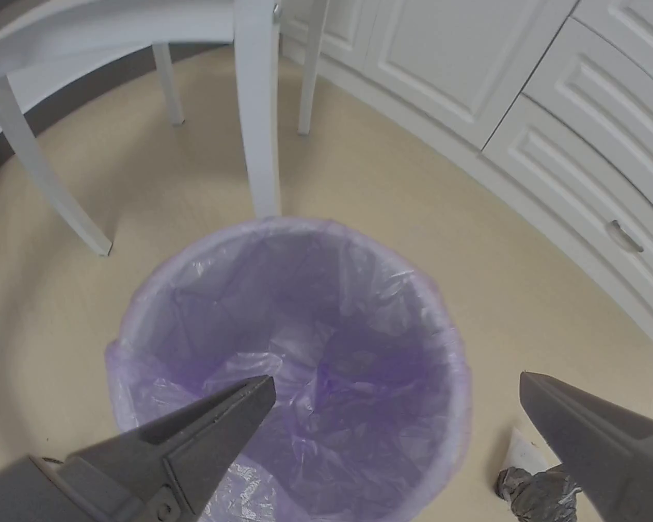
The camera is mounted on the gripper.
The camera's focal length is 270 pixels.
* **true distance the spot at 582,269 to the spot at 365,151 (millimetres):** 660
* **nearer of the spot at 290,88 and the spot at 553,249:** spot at 553,249
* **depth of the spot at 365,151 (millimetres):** 619
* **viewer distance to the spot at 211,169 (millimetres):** 543
